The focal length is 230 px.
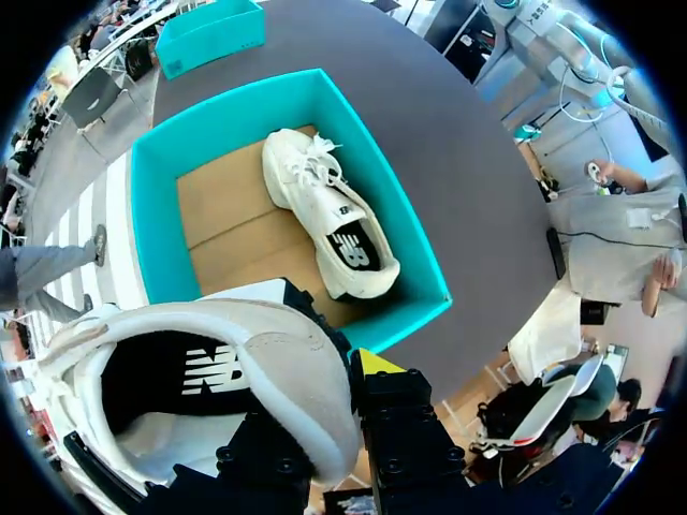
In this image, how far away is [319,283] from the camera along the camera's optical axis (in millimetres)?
338

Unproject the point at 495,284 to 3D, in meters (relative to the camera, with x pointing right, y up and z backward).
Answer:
(0.334, -0.048, -0.410)

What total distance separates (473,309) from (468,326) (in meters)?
0.036

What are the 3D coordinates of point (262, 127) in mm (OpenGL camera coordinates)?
(-135, 233, -322)

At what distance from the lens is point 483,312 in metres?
0.396

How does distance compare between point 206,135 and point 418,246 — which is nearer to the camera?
point 418,246

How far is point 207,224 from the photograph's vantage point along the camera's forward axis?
0.317 m

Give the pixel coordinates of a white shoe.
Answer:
[216, 376]

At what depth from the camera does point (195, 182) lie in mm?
321

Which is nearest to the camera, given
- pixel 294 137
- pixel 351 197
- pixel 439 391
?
pixel 351 197

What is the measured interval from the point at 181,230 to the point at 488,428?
1.311 meters

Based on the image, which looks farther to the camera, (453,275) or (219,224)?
(453,275)

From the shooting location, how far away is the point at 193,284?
0.948 feet

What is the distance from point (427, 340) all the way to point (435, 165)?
35.0 cm

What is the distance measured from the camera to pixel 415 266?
26.1cm

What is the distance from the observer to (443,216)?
404 millimetres

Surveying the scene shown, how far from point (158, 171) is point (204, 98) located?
0.856ft

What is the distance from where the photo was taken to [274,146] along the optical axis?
0.289 meters
